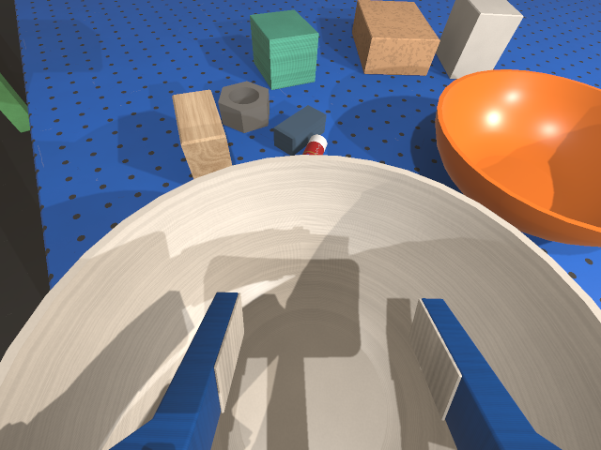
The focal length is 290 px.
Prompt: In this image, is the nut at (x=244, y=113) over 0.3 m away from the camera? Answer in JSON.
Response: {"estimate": false}

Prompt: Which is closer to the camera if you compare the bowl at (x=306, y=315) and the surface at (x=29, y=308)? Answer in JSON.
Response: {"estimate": "bowl at (x=306, y=315)"}

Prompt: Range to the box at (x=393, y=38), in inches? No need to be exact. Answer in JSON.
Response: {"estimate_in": 11}

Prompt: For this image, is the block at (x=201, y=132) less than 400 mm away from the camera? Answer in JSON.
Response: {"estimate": true}

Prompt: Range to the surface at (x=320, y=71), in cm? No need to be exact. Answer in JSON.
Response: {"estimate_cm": 30}

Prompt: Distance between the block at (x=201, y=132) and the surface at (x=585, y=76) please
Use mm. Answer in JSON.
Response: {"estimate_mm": 417}

